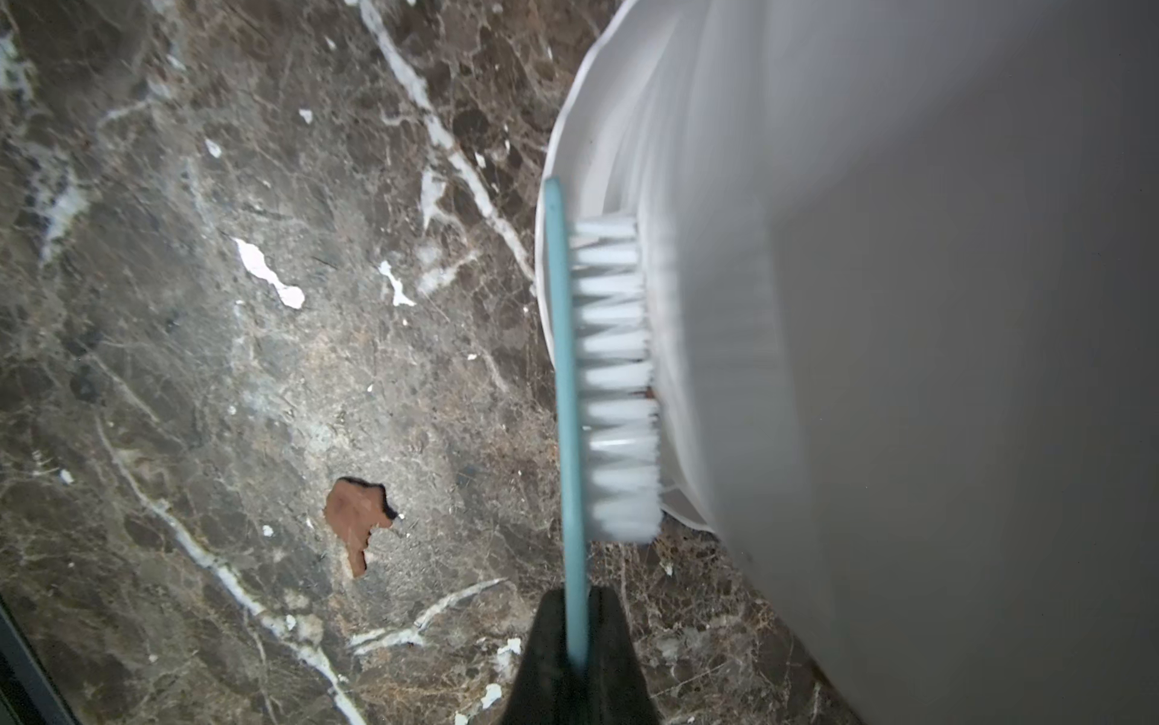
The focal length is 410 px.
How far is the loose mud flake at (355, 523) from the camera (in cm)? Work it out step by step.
True span ≈ 2.5 cm
Endpoints: (335, 534), (390, 507)
Span in the image = sqrt((390 - 335)^2 + (534 - 507)^2) = 61 px
Depth = focal length * true span / span in the image = 410 * 2.5 / 61 = 16.8 cm
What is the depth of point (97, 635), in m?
0.17
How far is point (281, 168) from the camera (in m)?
0.15
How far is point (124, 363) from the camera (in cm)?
15.2
